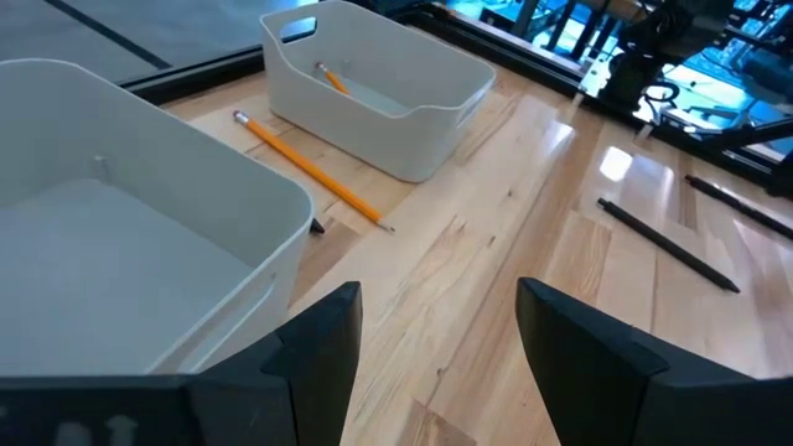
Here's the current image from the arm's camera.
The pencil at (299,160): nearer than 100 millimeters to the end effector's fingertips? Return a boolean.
false
